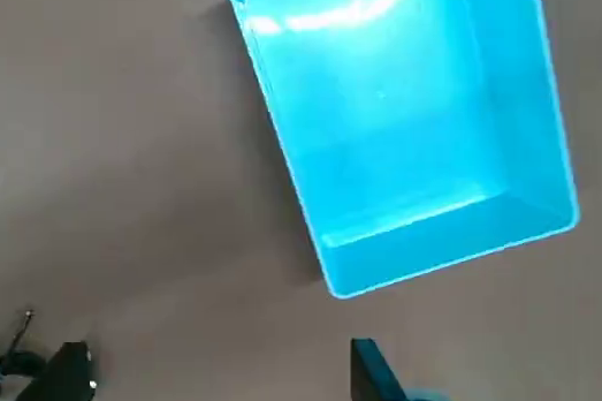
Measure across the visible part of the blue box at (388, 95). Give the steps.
Actual size ≈ 25.5 cm
Edges: (277, 130), (547, 47)
Size in the image = √((547 − 277)² + (130 − 47)²) = 282 px
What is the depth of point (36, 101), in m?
0.49
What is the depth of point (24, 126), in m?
0.49
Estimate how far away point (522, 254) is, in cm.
51.9
